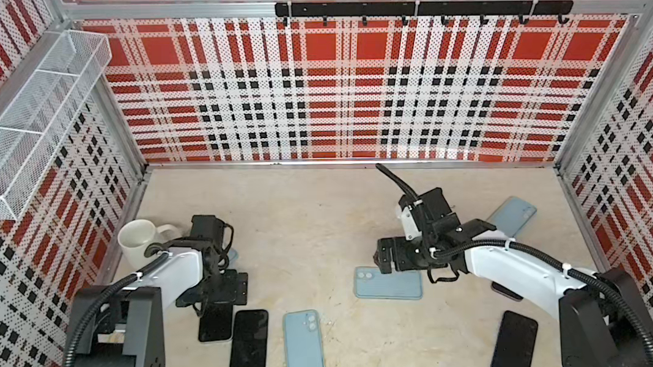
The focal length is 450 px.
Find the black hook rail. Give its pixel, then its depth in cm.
(521, 10), 89.7 cm
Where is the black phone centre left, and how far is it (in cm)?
(250, 327), 92.9 cm
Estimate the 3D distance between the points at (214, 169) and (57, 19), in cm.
50.7
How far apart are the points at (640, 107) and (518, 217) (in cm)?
34.7
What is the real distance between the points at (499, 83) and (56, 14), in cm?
98.2
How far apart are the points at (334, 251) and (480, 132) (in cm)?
52.6
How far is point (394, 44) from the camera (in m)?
1.006
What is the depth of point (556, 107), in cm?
113.9
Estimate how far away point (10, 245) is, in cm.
78.5
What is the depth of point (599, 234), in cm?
112.7
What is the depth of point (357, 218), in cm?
112.6
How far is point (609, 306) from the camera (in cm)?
53.8
